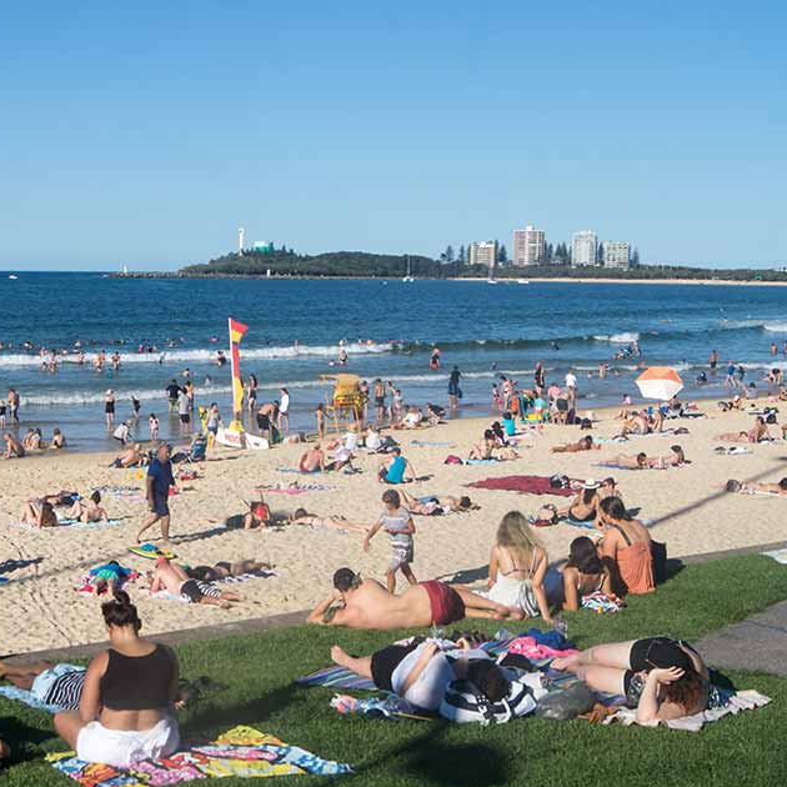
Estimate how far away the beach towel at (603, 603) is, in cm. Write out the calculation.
Edges: (581, 600), (625, 605)
Real span ≈ 38.3 cm
Apparent span = √((625 - 581)² + (605 - 600)²) = 44 px
Focal length ≈ 1160 px
Distance from the camera = focal length × real span / apparent span = 1160 × 38.3 / 44 = 1009.7 cm
